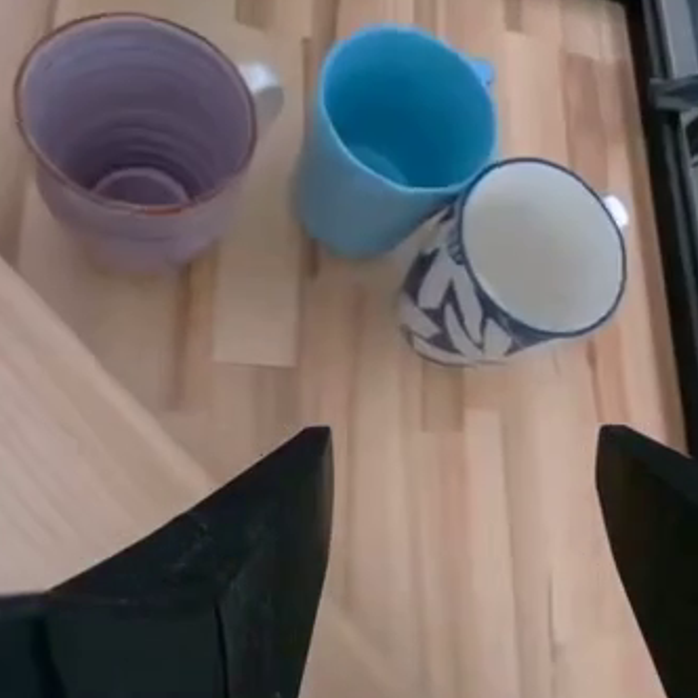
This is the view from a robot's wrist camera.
If objects were handed over in order from the top of the image to the bottom, which of the leaf-print mug near (516, 257) or the blue mug near (398, 129) would be handed over last? Return JSON.
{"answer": "the leaf-print mug"}
To make the leaf-print mug near (516, 257)'s bounding box enclose the blue mug near (398, 129) as well, do you extend it on the left or right side? Return JSON.
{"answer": "left"}
Sweeping a ruler's edge top-to-bottom across the picture, which object does it meet first, the leaf-print mug near (516, 257) or the blue mug near (398, 129)? Return JSON.
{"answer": "the blue mug"}
Ignoring the half of the frame that the leaf-print mug near (516, 257) is in, which half remains to look at, left or right? Return JSON.
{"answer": "left"}
